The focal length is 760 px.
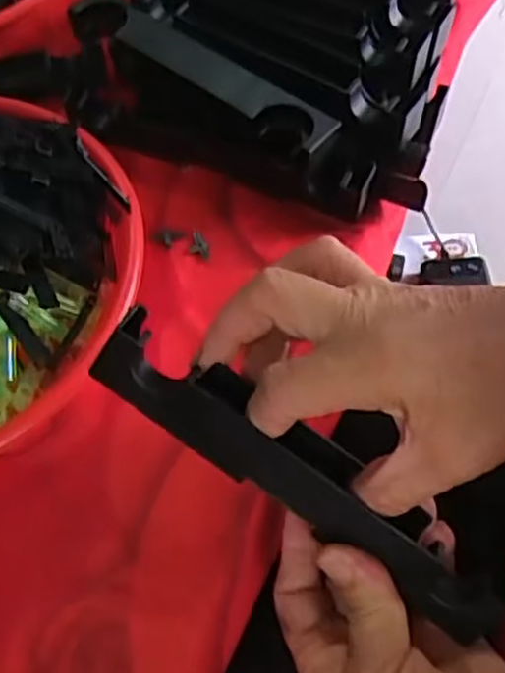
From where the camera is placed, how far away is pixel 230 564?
366 mm

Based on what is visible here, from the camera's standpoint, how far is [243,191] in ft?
1.52

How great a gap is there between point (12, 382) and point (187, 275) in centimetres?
11.6

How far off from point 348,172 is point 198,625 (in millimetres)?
257

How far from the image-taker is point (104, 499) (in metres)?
0.37

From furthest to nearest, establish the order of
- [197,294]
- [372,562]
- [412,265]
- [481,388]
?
1. [412,265]
2. [197,294]
3. [372,562]
4. [481,388]

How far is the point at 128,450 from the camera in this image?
37.7 cm

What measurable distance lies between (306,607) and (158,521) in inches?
3.10

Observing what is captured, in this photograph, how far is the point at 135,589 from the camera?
1.155 ft

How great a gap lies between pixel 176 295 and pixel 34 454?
0.389 ft

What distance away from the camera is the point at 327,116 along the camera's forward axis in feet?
1.40

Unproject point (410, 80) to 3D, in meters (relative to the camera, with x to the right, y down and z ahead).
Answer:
(0.093, -0.152, 0.459)

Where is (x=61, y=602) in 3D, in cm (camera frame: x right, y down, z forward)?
(-8.9, 12.4, 35.0)

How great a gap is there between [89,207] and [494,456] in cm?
24.8

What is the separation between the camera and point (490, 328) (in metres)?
0.29

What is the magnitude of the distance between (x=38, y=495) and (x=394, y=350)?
195 mm

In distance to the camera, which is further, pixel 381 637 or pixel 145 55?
pixel 145 55

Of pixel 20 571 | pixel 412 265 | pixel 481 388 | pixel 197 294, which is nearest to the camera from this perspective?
pixel 481 388

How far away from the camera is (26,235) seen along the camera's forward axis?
1.286 feet

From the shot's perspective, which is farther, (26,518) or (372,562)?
(26,518)

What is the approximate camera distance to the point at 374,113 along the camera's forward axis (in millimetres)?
437

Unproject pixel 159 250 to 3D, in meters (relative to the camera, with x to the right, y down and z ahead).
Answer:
(-0.055, -0.051, 0.443)

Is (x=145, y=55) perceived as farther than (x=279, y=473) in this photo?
Yes
